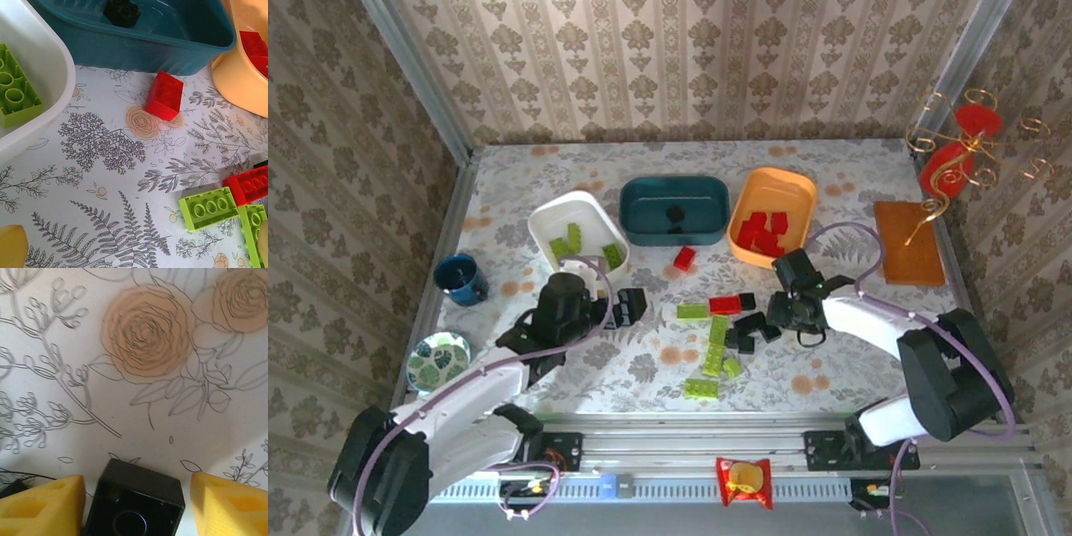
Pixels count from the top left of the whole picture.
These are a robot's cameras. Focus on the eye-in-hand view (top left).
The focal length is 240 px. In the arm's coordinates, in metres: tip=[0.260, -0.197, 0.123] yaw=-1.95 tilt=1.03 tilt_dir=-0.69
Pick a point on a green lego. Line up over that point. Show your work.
Green lego: at (207, 209)
Where the gripper would land: (77, 255)
Gap right in the picture ≈ 0.119 m
Gap up in the picture ≈ 0.044 m
Picture right, in the arm's axes = (cos(yaw), sin(yaw)) = (cos(-1.95), sin(-1.95)) = (-0.370, -0.929)
Picture up, in the arm's axes = (-sin(yaw), cos(yaw)) = (0.929, -0.370)
Move = gap right × picture right + gap up × picture up = 0.119 × (-0.370, -0.929) + 0.044 × (0.929, -0.370) = (-0.003, -0.127) m
Goal = tip + move = (0.260, -0.197) + (-0.003, -0.127) = (0.257, -0.324) m
Distance to move = √((-0.003)² + (-0.127)²) = 0.127 m
Lined up already (within 0.02 m)? 0.127 ≥ 0.02, so no
